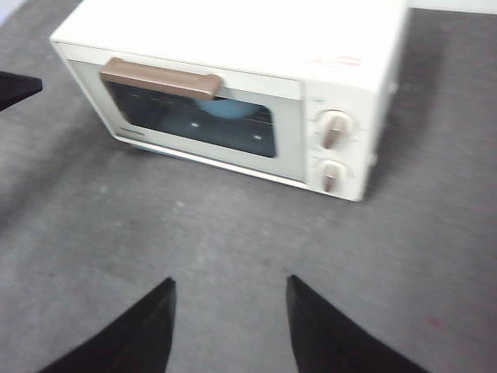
**Question:** What is the fingertip distance to the oven seen at (231,69)?
1. 51.5 cm
2. 28.1 cm
**Answer:** 2. 28.1 cm

